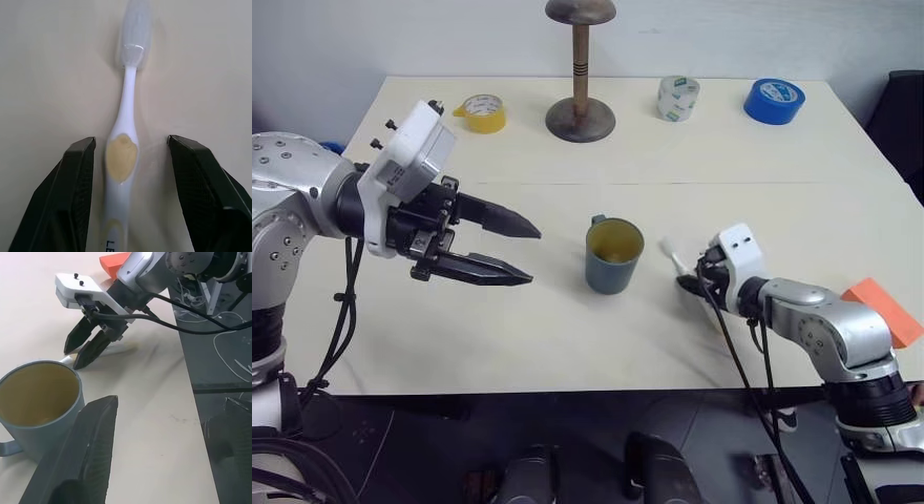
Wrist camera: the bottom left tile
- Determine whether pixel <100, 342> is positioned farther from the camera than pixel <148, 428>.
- Yes.
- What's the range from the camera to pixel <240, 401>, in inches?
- 3.5 inches.
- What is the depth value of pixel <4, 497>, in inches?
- 10.5 inches.
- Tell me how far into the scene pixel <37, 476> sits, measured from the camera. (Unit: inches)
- 2.5 inches.
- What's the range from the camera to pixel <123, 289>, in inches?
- 13.1 inches.
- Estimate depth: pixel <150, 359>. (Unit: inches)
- 15.1 inches.
